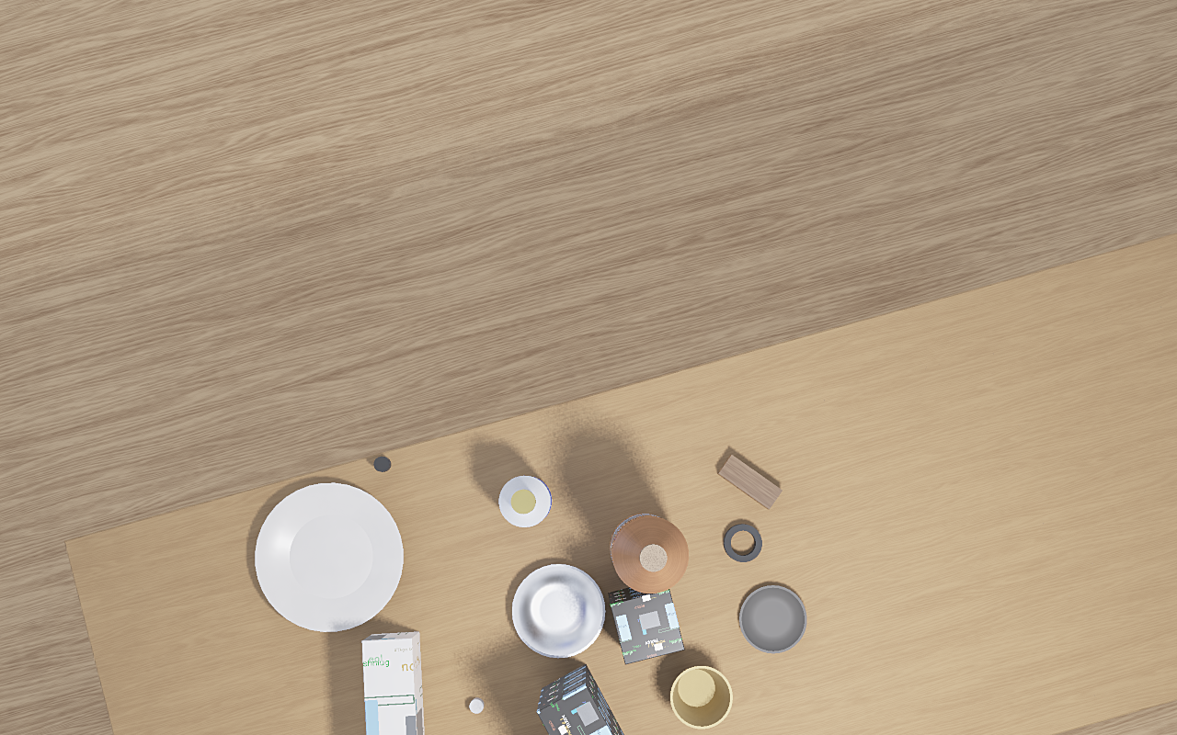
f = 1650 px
Checking: how far is the bowl at (772, 619) from my camera right now?
A: 0.87 meters B: 2.12 meters C: 0.56 meters D: 1.36 meters
Answer: B
What's the range from the camera to the cap at (382, 464)?
A: 0.44 meters B: 0.20 meters C: 2.11 meters D: 0.97 meters
Answer: C
how far past the bottle at (648, 553) is the spot at pixel (286, 556), depth-wise
A: 0.14 meters B: 0.30 meters C: 0.07 meters
Answer: B
Measure the straight-line distance from the bottle at (648, 553) to the cap at (382, 464).
A: 0.45 meters B: 0.73 meters
Answer: A
How much greater is the camera distance to the spot at pixel (60, 392) than to the spot at pixel (740, 464)?
A: 0.32 meters B: 0.98 meters C: 0.56 meters D: 0.18 meters
Answer: B
Please report the distance between the lens and the spot at pixel (350, 593).
A: 4.64 meters B: 0.44 meters C: 2.12 meters D: 0.97 meters
Answer: C
What's the camera's distance to the spot at pixel (1025, 404)?
A: 5.72 meters B: 2.14 meters C: 3.50 meters D: 9.35 meters
Answer: B
Is the separation between the spot at pixel (793, 729) and the camera under 1 meter?
A: No B: Yes
Answer: A
